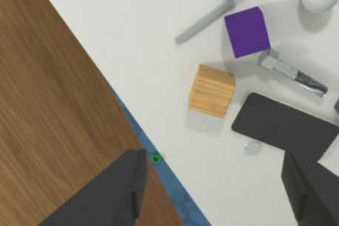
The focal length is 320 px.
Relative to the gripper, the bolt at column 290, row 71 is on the right.
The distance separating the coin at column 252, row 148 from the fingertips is 32 centimeters.
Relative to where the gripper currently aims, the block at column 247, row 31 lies 5 centimeters right and 1 centimeter up.
